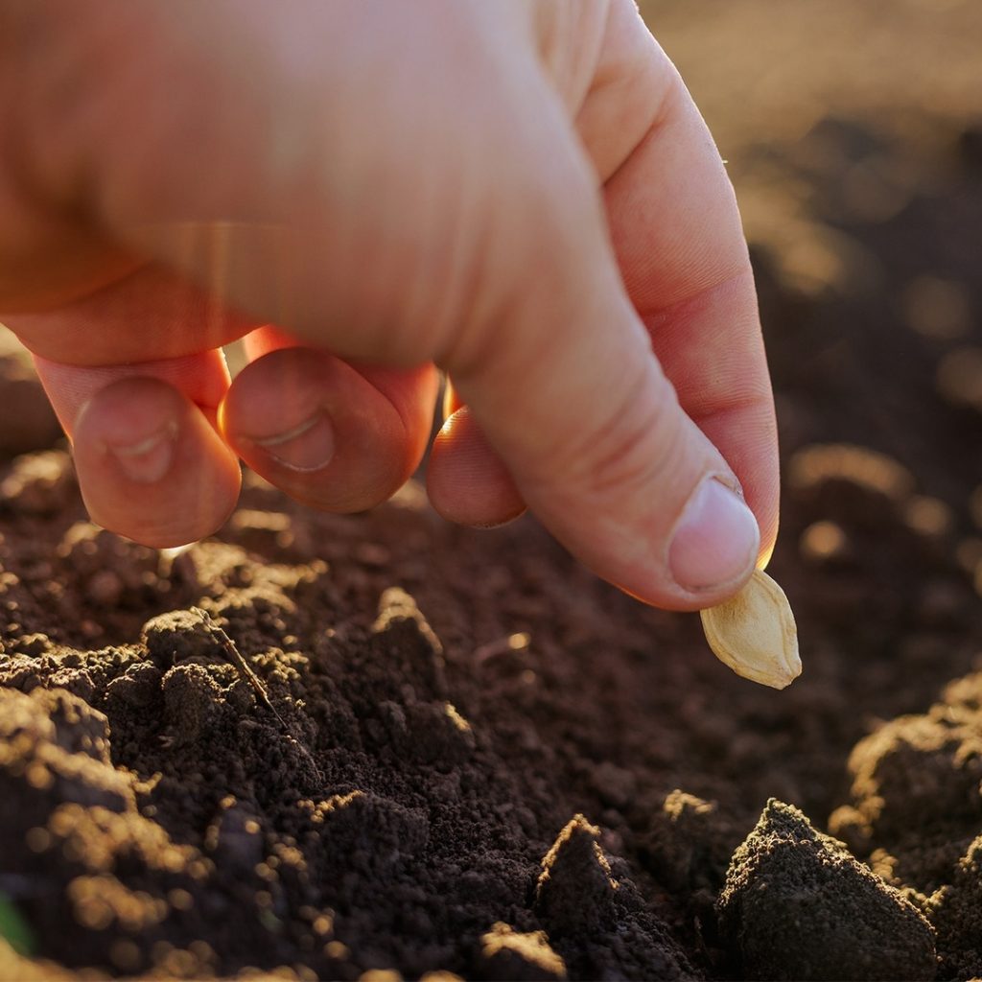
The actual distance between the flat oval seed seen at (755, 633) and the dry plant stem seen at (239, 662) is close to 66 mm.
For the flat oval seed seen at (755, 633), the width is 12 mm.
The range from the camera to the dry plant stem seen at (239, 662) is 188 mm.
